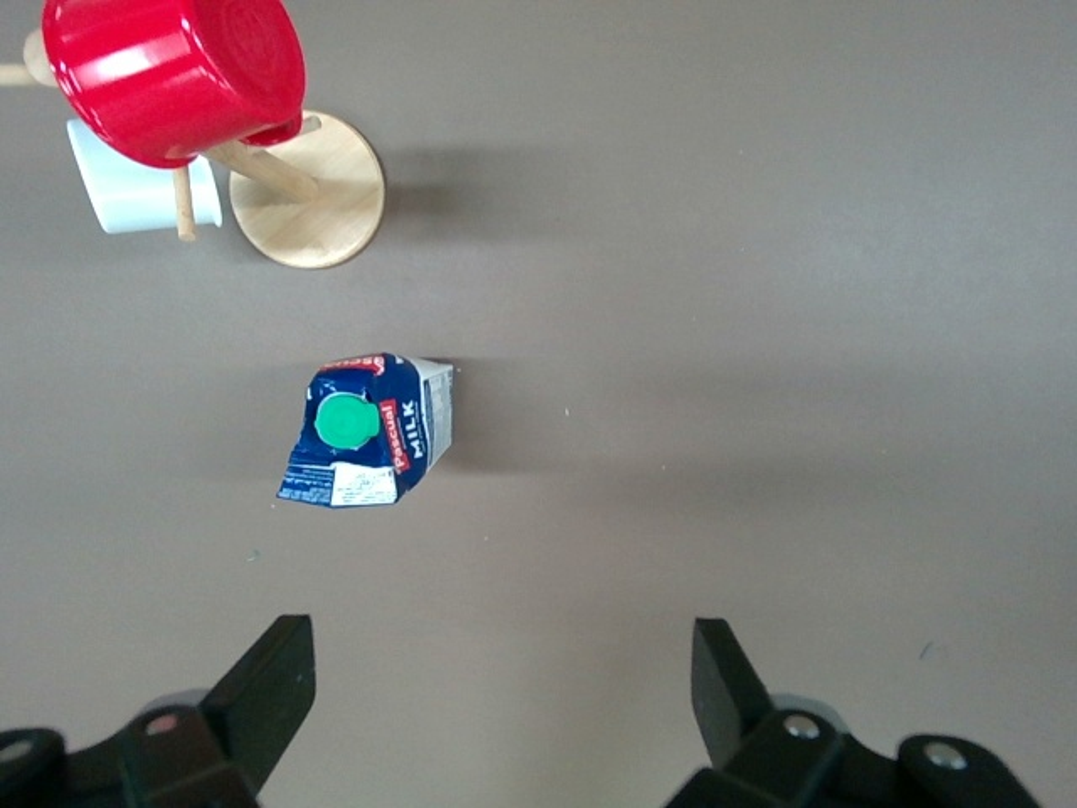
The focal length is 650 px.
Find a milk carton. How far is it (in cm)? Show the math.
Position in the image: (376, 430)
Edge pixels: (357, 505), (385, 354)
Size in the image = sqrt((385 - 357)^2 + (505 - 354)^2) = 154 px
True size ≈ 9.5 cm
Depth = focal length * true size / size in the image = 650 * 9.5 / 154 = 40.1 cm
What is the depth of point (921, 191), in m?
0.54
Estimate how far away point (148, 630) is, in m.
0.60
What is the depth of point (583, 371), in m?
0.57
